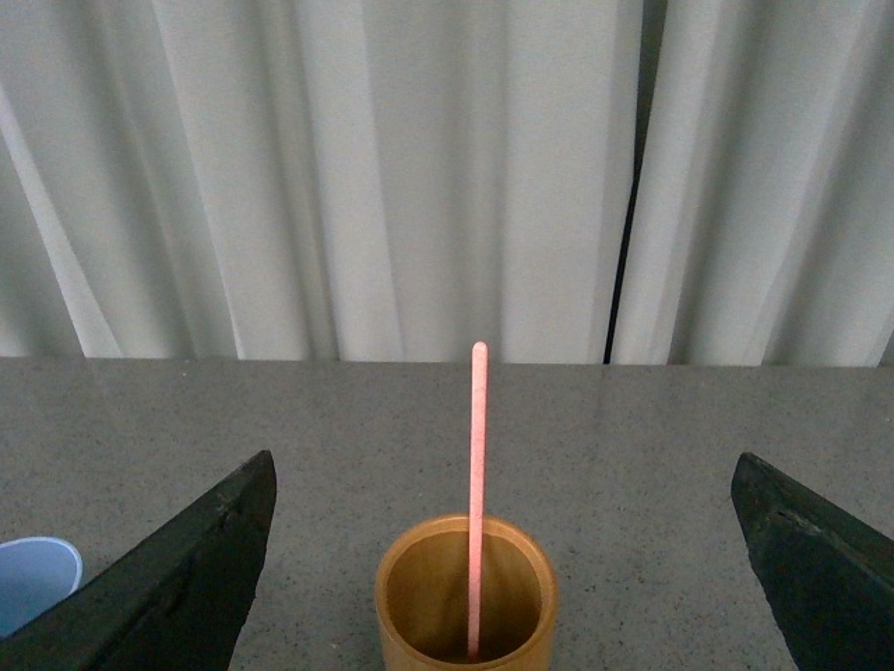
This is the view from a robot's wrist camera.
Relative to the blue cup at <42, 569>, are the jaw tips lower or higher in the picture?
Higher
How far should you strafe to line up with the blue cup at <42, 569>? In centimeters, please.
Left by 23 centimeters
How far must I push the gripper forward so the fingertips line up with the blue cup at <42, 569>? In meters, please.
0.12 meters
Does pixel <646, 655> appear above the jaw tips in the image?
No
